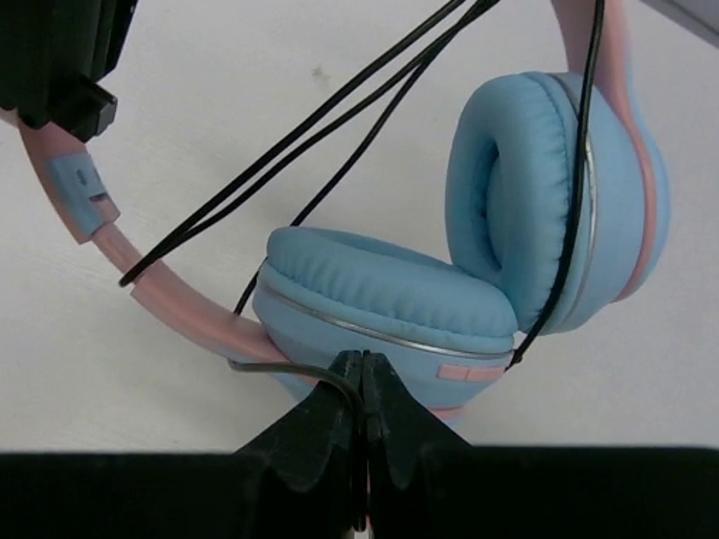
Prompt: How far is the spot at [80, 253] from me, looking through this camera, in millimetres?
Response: 404 millimetres

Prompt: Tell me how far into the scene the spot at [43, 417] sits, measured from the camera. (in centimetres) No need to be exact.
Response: 38 centimetres

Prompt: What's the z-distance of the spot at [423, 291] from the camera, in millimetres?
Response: 166 millimetres

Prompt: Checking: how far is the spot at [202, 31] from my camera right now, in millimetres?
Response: 461 millimetres

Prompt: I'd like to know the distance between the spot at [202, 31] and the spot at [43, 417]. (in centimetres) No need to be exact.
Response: 32 centimetres

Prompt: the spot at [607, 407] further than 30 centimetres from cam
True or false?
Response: true

